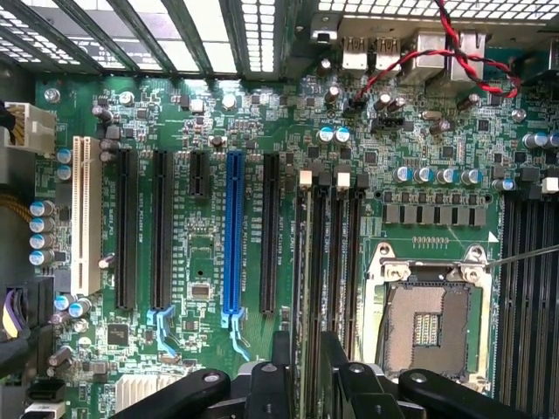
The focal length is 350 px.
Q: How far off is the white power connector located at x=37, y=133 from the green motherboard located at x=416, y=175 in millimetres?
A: Around 207 mm
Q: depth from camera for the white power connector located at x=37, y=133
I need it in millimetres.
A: Around 177 mm
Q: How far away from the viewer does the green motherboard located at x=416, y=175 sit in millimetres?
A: Around 198 mm
